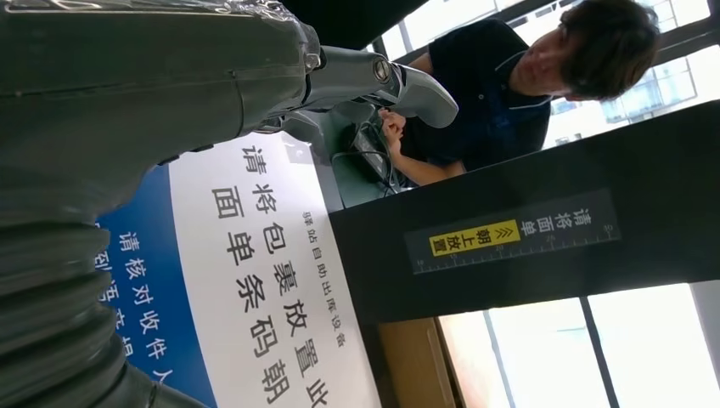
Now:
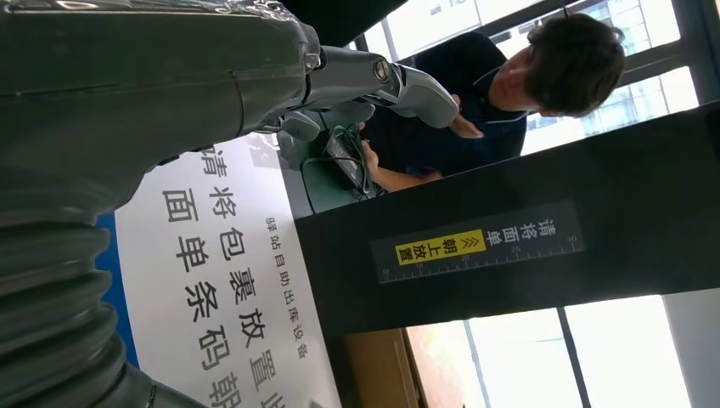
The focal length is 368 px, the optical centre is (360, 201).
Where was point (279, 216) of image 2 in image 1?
[315, 210]
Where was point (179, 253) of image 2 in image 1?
[229, 248]
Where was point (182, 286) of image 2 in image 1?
[233, 278]
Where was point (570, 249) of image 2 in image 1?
[605, 238]
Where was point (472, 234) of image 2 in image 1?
[506, 224]
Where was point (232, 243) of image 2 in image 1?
[274, 237]
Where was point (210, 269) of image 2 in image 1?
[256, 262]
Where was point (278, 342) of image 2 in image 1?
[319, 332]
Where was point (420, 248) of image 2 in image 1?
[454, 239]
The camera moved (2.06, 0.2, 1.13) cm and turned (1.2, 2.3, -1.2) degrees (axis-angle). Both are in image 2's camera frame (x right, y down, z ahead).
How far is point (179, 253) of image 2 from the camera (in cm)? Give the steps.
Match in image 1: (229, 248)
Lens distortion: small
Without the rotation = (229, 248) rotated by (-1.2, -2.3, 1.2) degrees = (211, 254)
Parallax in x = 211 - 179 = 32 px
Pixels from centre = 211 - 360 = -149 px
Depth = (focal length * move right - pixels from centre * move ahead) / parallax = (368 * 2.06 - (-149) * 1.13) / 32 = (758.08 - (-168.37)) / 32 = 926.45 / 32 = 29.0 cm
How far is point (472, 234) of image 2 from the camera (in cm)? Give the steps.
Match in image 1: (506, 224)
Lens distortion: small
Without the rotation = (506, 224) rotated by (-1.2, -2.3, 1.2) degrees = (489, 234)
Parallax in x = 489 - 472 = 17 px
Pixels from centre = 489 - 360 = 129 px
Depth = (focal length * move right - pixels from centre * move ahead) / parallax = (368 * 2.06 - 129 * 1.13) / 17 = (758.08 - 145.77) / 17 = 612.31 / 17 = 36.0 cm
